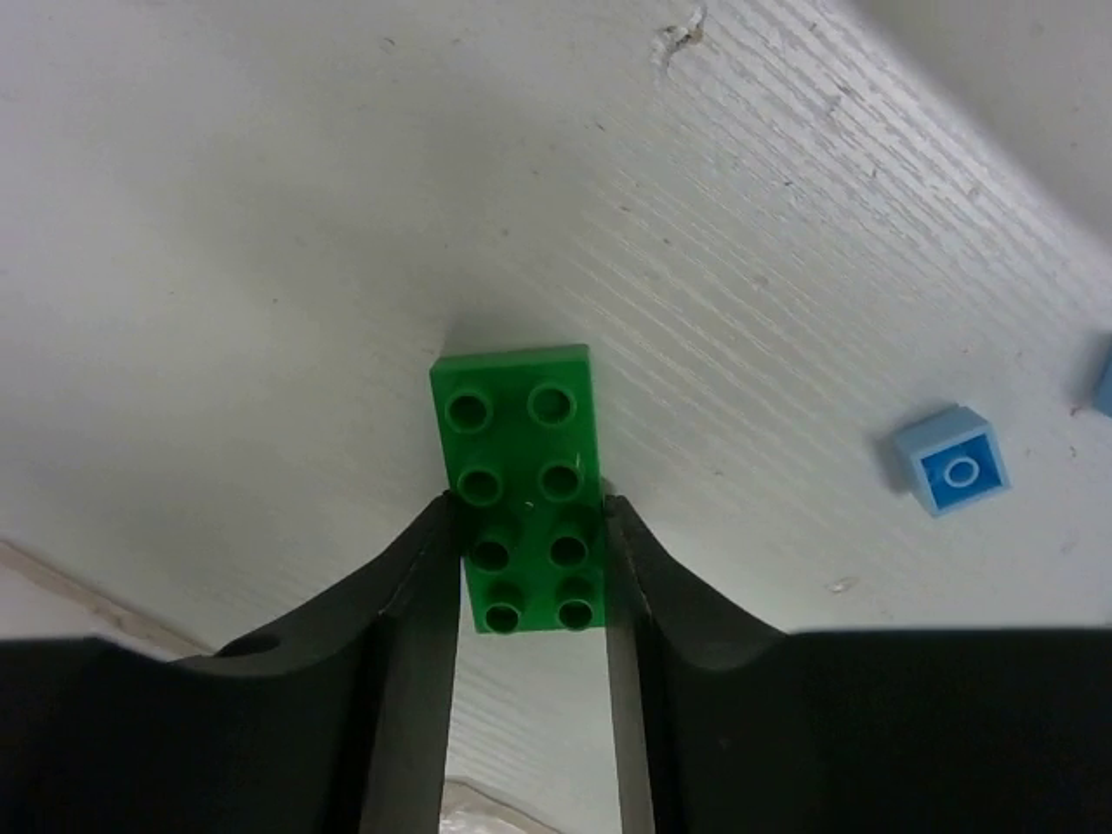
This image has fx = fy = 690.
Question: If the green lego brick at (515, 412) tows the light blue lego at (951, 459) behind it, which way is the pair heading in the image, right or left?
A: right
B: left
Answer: B

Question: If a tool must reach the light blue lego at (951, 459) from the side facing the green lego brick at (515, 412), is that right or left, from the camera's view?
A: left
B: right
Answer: A

